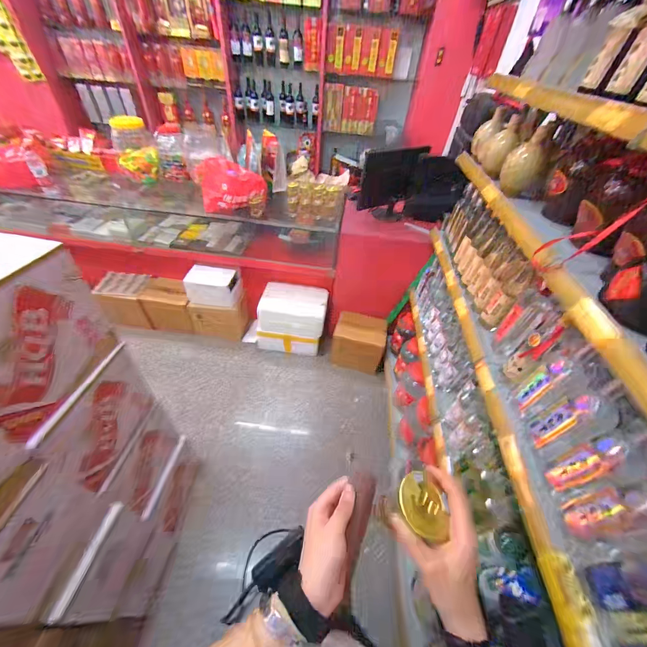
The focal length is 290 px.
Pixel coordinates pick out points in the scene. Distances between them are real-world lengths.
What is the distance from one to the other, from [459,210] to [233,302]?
4.799 ft

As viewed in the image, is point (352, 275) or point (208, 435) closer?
point (208, 435)

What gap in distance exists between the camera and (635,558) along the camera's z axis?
434 millimetres

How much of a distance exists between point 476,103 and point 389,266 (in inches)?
33.94

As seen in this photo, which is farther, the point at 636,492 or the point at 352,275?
the point at 352,275

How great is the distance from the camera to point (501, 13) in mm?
1735

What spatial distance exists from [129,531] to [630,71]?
1.700 m

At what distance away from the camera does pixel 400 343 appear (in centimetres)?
165.9

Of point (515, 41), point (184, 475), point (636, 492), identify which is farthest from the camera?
point (515, 41)

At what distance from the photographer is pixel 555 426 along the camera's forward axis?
0.603 meters

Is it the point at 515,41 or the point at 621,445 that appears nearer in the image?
the point at 621,445

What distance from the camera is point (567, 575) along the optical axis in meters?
0.481

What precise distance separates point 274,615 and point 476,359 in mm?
760

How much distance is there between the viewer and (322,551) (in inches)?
12.28

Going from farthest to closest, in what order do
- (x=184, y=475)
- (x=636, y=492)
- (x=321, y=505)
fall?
(x=184, y=475)
(x=636, y=492)
(x=321, y=505)

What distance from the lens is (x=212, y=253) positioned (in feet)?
6.045

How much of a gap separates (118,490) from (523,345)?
4.022ft

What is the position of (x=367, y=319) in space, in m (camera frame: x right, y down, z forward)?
(0.278, -0.023, 1.819)

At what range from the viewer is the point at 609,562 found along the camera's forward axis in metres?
0.463

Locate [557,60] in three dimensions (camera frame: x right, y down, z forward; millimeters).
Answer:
(598, -673, 736)

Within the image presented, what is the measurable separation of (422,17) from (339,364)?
2453mm

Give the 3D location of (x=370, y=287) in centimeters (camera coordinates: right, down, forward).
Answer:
(29.2, -22.1, 179.1)

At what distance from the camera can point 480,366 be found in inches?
32.36
